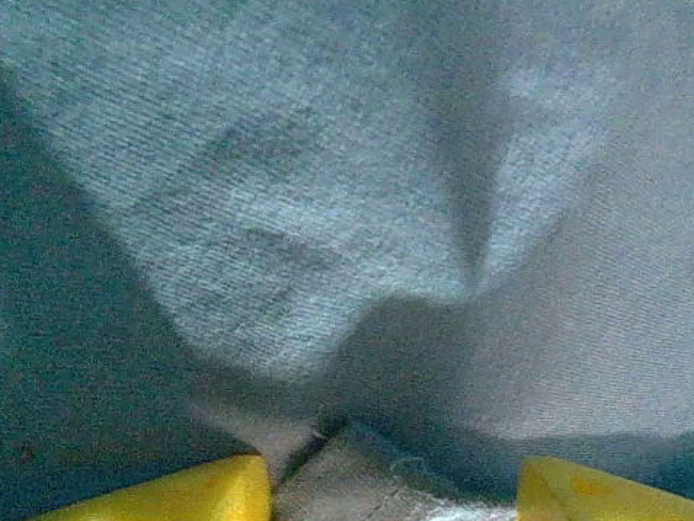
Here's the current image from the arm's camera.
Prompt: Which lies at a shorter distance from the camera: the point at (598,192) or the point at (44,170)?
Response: point at (44,170)

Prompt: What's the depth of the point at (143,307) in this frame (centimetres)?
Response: 8.1

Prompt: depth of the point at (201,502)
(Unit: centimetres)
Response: 7.3

